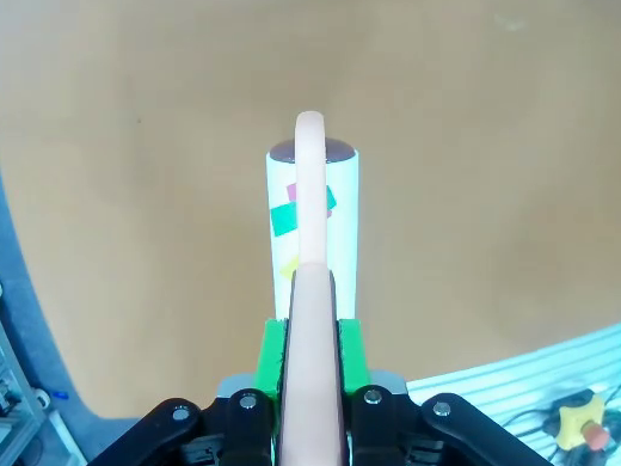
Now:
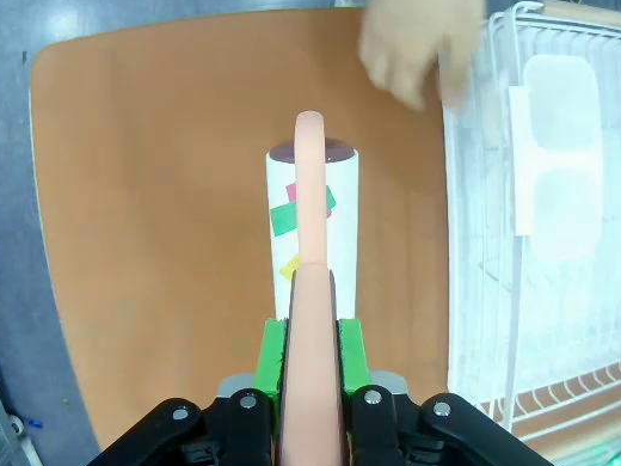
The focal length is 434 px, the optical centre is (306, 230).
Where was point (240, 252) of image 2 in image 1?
[156, 99]
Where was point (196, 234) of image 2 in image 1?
[115, 89]
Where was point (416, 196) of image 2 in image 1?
[328, 15]
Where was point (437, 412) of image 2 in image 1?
on the gripper
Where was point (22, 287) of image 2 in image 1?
hidden
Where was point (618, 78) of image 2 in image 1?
out of view
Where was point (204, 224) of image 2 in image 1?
[121, 77]
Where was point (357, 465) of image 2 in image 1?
on the gripper
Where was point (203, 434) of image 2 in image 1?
on the gripper
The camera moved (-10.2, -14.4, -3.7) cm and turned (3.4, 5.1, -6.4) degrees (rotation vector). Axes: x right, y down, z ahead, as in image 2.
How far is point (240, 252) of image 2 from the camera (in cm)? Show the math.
Match in image 1: (156, 99)
Lens distortion: too large to triangulate
Depth ≈ 42.5 cm
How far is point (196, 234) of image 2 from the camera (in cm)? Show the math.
Match in image 1: (115, 89)
Lens distortion: too large to triangulate
Depth ≈ 41.9 cm
